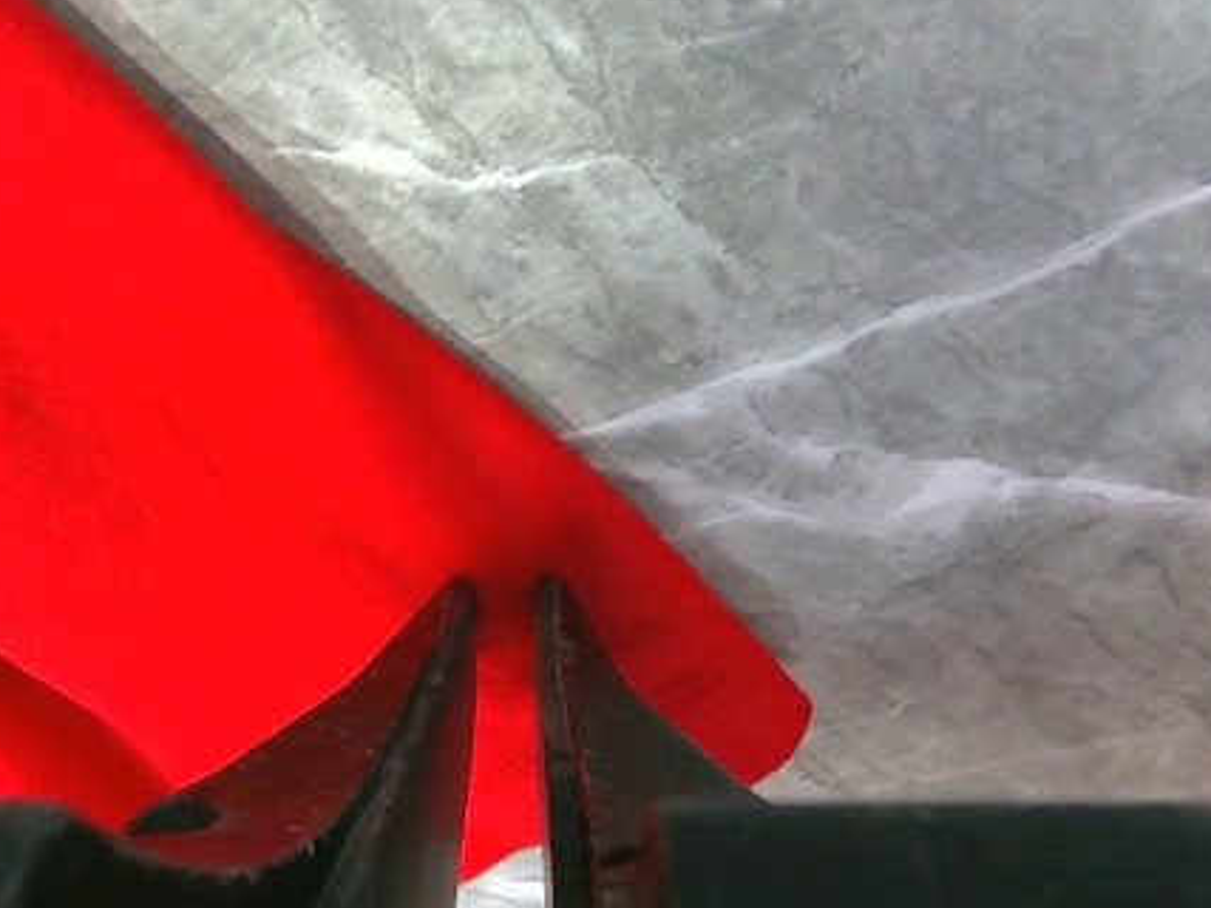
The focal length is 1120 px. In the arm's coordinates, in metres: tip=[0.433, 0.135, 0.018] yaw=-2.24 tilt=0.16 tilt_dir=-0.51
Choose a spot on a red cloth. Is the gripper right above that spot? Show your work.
Red cloth: pixel (41, 421)
Going straight down, the gripper lands at: (504, 607)
Gap right in the picture ~ -0.052 m
Gap up in the picture ~ 0.032 m
Picture right, in the arm's axes = (cos(yaw), sin(yaw)) = (cos(-2.24), sin(-2.24)) = (-0.620, -0.784)
Picture up, in the arm's axes = (-sin(yaw), cos(yaw)) = (0.784, -0.620)
Move = gap right * picture right + gap up * picture up = -0.052 * (-0.620, -0.784) + 0.032 * (0.784, -0.620) = (0.057, 0.021) m
Goal = tip + move = (0.433, 0.135) + (0.057, 0.021) = (0.490, 0.156) m
Distance to move = sqrt(0.057**2 + 0.021**2) = 0.061 m
Lined up (within 0.02 m)? 0.061 >= 0.02, so no
